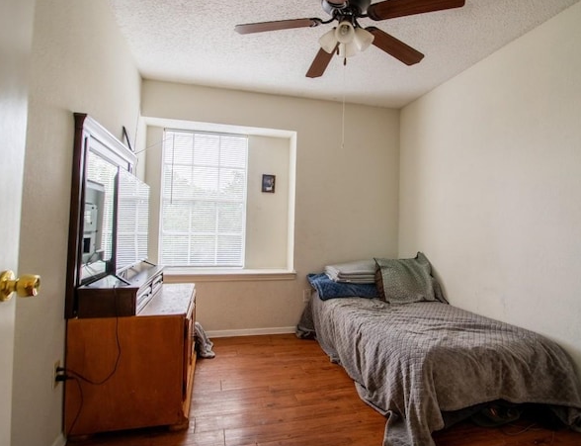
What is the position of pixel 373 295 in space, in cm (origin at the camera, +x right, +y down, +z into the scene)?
(80, 70, 296)

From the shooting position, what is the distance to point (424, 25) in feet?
6.90

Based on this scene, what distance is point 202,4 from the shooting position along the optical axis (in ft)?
6.36

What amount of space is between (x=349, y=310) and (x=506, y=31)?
2386mm

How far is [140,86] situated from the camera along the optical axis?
298 cm

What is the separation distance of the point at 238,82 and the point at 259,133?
0.60 metres

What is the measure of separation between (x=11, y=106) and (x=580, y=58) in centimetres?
277

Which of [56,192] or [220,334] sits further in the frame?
[220,334]

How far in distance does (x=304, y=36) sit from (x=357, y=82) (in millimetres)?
914

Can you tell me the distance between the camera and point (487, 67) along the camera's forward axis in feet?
8.10

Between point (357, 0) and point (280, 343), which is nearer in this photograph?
point (357, 0)

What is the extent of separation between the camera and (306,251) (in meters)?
3.37

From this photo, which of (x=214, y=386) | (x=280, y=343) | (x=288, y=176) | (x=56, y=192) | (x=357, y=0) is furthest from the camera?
(x=288, y=176)

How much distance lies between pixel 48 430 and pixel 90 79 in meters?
1.86

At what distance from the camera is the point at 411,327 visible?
211 cm

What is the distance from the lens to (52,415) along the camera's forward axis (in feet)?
4.92

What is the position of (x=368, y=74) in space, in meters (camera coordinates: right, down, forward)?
(0.73, -1.39, 2.81)

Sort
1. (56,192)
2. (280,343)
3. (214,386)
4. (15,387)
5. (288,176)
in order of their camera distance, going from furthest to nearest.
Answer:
(288,176) → (280,343) → (214,386) → (56,192) → (15,387)

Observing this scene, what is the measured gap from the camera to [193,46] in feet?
7.96

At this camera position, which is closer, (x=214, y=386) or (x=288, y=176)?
(x=214, y=386)

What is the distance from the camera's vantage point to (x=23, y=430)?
1247 mm

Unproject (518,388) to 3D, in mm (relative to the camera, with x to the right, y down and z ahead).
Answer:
(1343, 972, 1807)

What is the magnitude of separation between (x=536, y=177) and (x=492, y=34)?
1.09m
